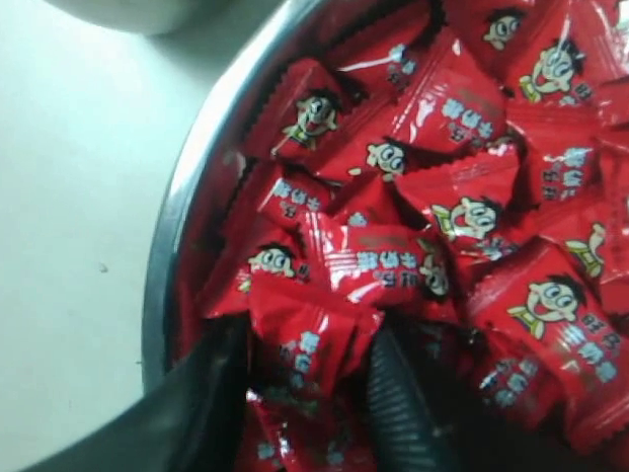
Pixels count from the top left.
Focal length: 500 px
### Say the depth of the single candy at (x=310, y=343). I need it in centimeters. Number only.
11.3

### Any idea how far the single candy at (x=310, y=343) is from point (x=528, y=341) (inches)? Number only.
1.9

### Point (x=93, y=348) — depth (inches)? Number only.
7.1

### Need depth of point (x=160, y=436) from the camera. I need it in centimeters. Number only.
6.9

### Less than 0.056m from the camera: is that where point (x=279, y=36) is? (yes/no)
No.

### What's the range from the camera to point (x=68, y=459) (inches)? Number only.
2.5

